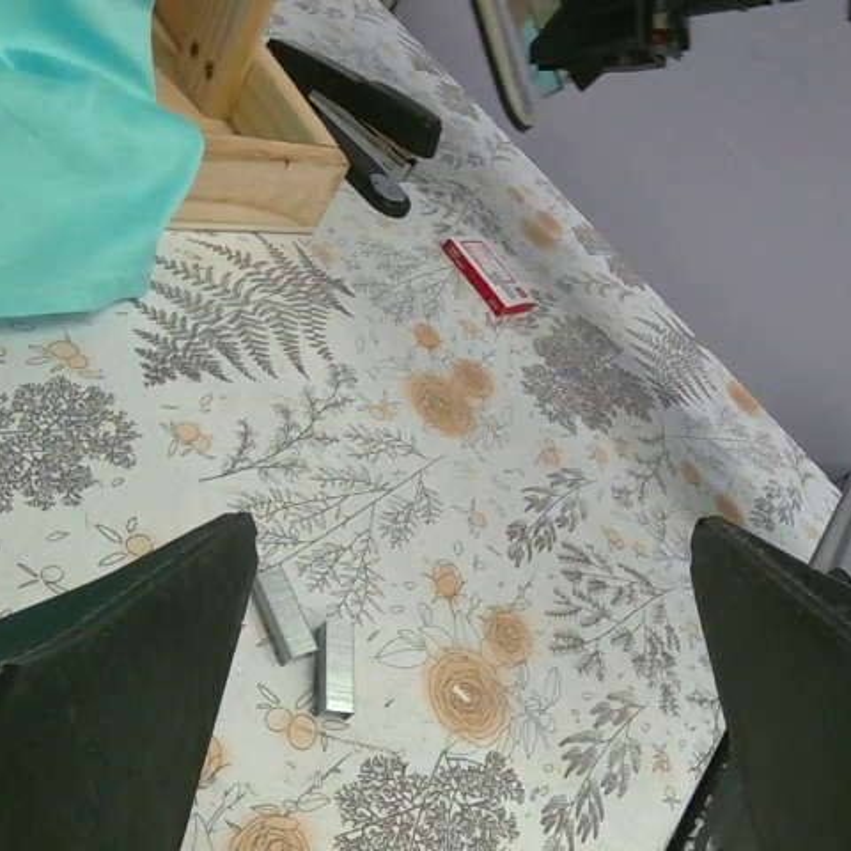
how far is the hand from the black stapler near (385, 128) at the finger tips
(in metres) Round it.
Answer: About 0.44 m
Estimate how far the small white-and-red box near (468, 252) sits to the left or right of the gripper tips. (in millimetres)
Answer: Left 11 mm
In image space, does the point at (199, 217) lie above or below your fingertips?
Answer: Above
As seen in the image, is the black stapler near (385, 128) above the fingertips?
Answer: Yes
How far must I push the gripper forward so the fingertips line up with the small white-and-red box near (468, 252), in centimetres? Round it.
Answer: About 37 cm
